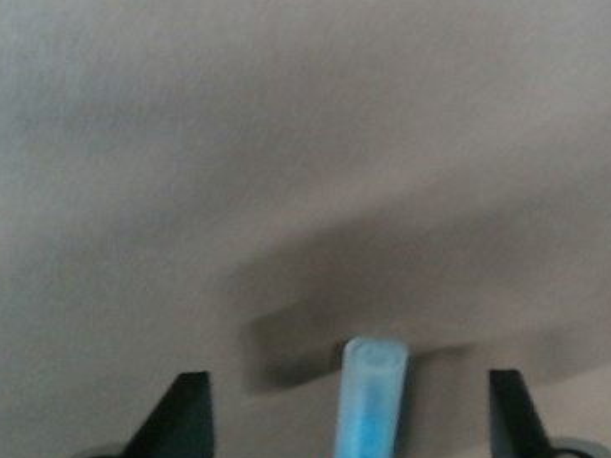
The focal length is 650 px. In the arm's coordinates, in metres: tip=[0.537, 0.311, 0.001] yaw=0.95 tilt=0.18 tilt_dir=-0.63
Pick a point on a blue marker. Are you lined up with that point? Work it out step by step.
Blue marker: at (372, 384)
Where the gripper would land: (350, 391)
Offset right in the image ≈ 0.006 m
Offset up in the image ≈ 0.002 m
Image right, in the arm's axes = (cos(yaw), sin(yaw)) = (cos(0.95), sin(0.95)) = (0.582, 0.813)
Image up, in the arm's axes = (-sin(yaw), cos(yaw)) = (-0.813, 0.582)
Move = offset right × image right + offset up × image up = 0.006 × (0.582, 0.813) + 0.002 × (-0.813, 0.582) = (0.002, 0.006) m
Target = tip + move = (0.537, 0.311) + (0.002, 0.006) = (0.539, 0.317) m
Distance to move = √(0.002² + 0.006²) = 0.006 m
Lined up (within 0.02 m)? 0.006 < 0.02, so yes
